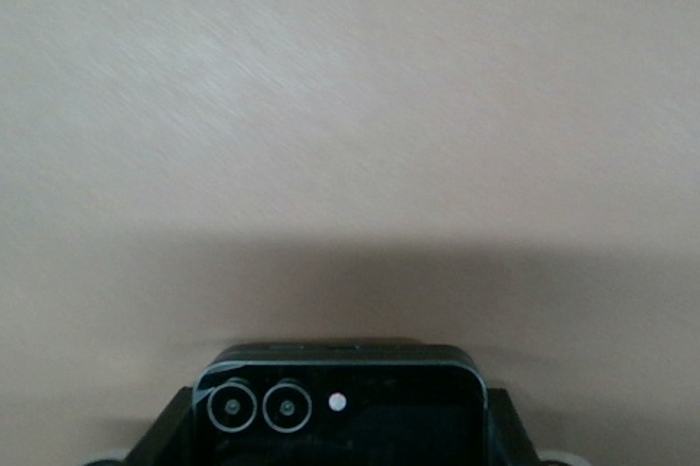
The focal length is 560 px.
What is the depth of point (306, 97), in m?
0.151
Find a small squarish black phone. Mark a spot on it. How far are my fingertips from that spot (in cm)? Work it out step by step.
Where the fingertips would meet: pixel (343, 409), depth ≈ 16.4 cm
Small squarish black phone: pixel (334, 440), depth ≈ 13.2 cm
Ahead = object depth - fingertip depth = 13.2 - 16.4 = -3.2 cm
Right of the fingertips ≈ 0.0 cm
Down from the fingertips ≈ -0.5 cm
Total distance = √(ahead² + right² + down²) = √((-3.2)² + 0.0² + (-0.5)²) = 3.2 cm
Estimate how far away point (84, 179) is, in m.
0.151
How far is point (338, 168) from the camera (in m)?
0.152
